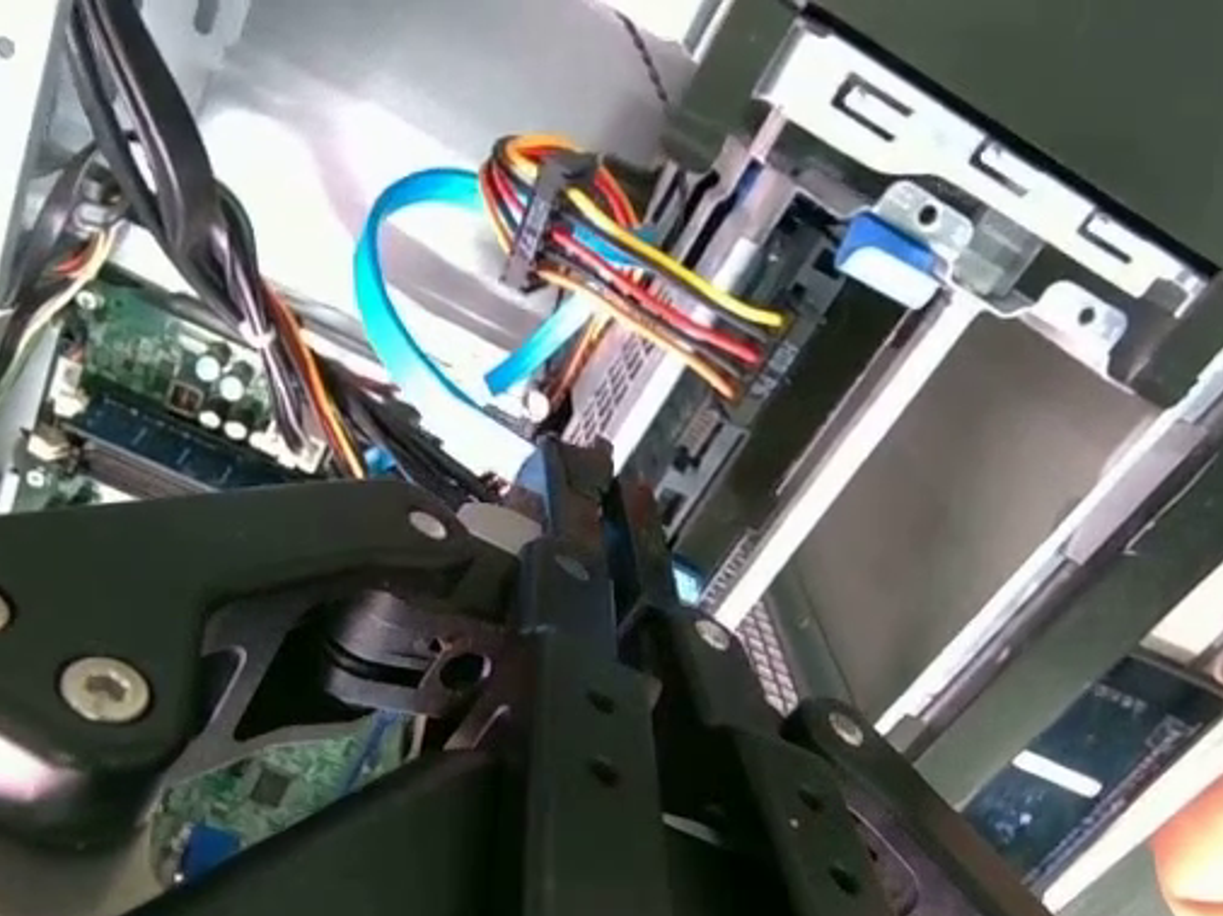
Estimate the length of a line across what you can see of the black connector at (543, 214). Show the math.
Actual size ≈ 2.5 cm
Edge pixels: (509, 286), (575, 152)
Size in the image = √((575 − 509)² + (286 − 152)²) = 149 px
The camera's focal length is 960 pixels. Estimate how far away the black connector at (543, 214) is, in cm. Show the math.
Distance from the camera = focal length × actual size ÷ size in the image = 960 × 2.5 ÷ 149 = 16.1 cm
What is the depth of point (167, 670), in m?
0.075
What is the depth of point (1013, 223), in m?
0.160
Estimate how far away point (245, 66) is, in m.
0.290
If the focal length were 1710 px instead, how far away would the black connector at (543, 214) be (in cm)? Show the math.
Distance from the camera = focal length × actual size ÷ size in the image = 1710 × 2.5 ÷ 149 = 28.7 cm
